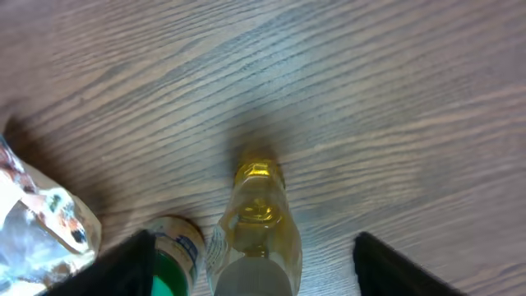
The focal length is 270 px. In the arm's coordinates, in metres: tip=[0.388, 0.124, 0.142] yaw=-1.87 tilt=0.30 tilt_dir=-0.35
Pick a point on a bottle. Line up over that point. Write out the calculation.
Bottle: at (255, 247)
Spot straight below the gripper: (259, 222)
Gap right in the picture ≈ -0.001 m
Gap up in the picture ≈ -0.006 m
Picture right, in the arm's axes = (cos(yaw), sin(yaw)) = (cos(-1.87), sin(-1.87)) = (-0.295, -0.956)
Picture up, in the arm's axes = (-sin(yaw), cos(yaw)) = (0.956, -0.295)
Move = gap right × picture right + gap up × picture up = -0.001 × (-0.295, -0.956) + (-0.006) × (0.956, -0.295) = (-0.005, 0.003) m
Goal = tip + move = (0.388, 0.124) + (-0.005, 0.003) = (0.383, 0.127) m
Length of the move = √((-0.005)² + 0.003²) = 0.006 m
Lined up already (within 0.02 m)? 0.006 < 0.02, so yes
